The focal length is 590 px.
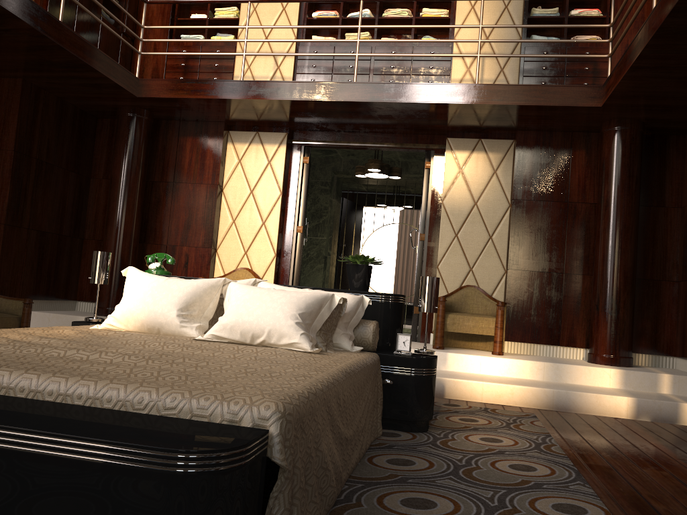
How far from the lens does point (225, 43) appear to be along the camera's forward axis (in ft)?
19.5

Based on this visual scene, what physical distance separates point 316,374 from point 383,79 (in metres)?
4.35

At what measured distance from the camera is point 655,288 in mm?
4872

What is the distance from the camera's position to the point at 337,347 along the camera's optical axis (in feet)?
8.95

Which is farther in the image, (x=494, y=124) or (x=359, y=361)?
(x=494, y=124)

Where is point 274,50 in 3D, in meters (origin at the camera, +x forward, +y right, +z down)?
(5.76, -0.67, -2.00)

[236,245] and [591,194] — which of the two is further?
[236,245]

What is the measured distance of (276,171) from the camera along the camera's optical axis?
5.65 meters

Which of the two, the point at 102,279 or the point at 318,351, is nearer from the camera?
the point at 318,351

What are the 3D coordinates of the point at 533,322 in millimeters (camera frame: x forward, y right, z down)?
(5022, 1605, 552)

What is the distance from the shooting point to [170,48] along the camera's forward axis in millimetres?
6032

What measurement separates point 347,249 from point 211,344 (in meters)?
5.21

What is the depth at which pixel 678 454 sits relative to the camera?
289 cm

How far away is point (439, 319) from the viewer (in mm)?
4757

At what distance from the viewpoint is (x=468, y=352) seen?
4.70 metres

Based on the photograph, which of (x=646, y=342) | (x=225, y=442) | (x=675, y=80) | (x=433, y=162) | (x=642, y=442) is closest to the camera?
(x=225, y=442)

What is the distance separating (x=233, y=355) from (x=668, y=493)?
1.67 meters

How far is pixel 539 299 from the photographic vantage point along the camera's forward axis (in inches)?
198

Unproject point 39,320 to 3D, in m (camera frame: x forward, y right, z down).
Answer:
(5.15, -2.63, 0.55)

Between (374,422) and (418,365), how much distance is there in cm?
38

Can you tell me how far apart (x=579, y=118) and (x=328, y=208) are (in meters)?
3.23

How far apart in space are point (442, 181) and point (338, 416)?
3978mm

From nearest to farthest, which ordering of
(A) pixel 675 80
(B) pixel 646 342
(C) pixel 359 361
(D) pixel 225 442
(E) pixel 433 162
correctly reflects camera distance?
(D) pixel 225 442 < (C) pixel 359 361 < (A) pixel 675 80 < (B) pixel 646 342 < (E) pixel 433 162
